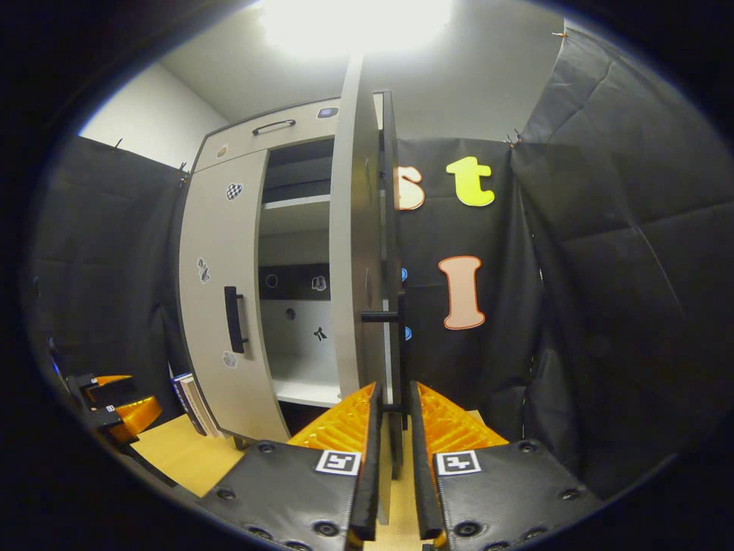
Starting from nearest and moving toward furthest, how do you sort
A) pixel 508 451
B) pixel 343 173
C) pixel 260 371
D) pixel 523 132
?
pixel 508 451 → pixel 343 173 → pixel 260 371 → pixel 523 132

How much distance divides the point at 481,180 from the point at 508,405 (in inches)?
44.91

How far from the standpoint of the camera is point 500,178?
90.0cm

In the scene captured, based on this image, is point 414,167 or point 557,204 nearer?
point 557,204

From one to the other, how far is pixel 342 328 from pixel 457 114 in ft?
4.477

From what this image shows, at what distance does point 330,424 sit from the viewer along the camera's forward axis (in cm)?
9.3

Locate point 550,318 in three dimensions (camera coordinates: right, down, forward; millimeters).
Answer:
(682, 184, 731)

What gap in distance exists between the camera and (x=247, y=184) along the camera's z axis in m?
0.450

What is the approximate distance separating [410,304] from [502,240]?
48.6 cm

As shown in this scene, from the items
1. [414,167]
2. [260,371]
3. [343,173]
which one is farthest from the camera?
[414,167]

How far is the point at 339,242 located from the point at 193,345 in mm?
562

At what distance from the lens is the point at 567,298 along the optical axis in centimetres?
58.0

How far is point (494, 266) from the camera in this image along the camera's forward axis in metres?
0.904

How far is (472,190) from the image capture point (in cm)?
92.7

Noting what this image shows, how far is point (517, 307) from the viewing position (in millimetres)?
850

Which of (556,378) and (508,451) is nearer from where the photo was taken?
(508,451)

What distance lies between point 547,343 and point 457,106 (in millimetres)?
1386

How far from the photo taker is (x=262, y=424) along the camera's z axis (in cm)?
46.1

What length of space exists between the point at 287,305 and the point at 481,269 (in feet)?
2.428

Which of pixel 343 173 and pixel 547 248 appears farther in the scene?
pixel 547 248

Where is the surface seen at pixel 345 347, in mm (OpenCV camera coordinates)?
(-15, 56, 164)

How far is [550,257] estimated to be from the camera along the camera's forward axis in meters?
0.668

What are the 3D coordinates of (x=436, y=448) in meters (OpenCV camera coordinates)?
(0.024, 0.074, 0.069)
